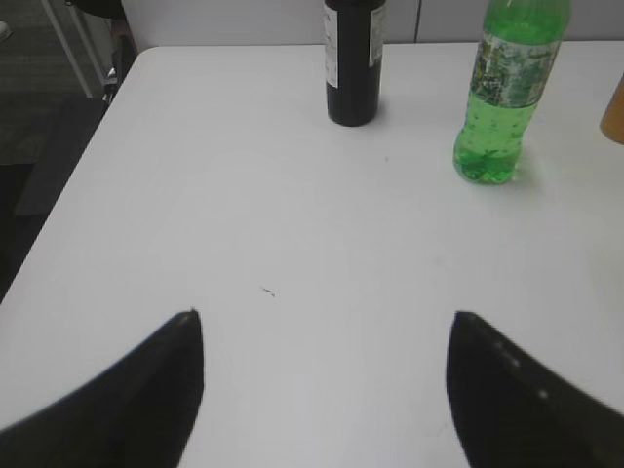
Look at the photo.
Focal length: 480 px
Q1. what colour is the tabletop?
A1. the tabletop is white.

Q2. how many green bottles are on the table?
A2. just one

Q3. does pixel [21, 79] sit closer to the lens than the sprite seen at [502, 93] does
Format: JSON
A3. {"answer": false}

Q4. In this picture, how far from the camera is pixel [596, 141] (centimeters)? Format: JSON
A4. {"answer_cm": 50.8}

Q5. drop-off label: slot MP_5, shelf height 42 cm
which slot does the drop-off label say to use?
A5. the label says slot MP_5.

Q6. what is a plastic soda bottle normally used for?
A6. it's used for holding and pouring fizzy drinks.

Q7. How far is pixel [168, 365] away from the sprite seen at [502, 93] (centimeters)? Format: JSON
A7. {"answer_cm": 35.8}

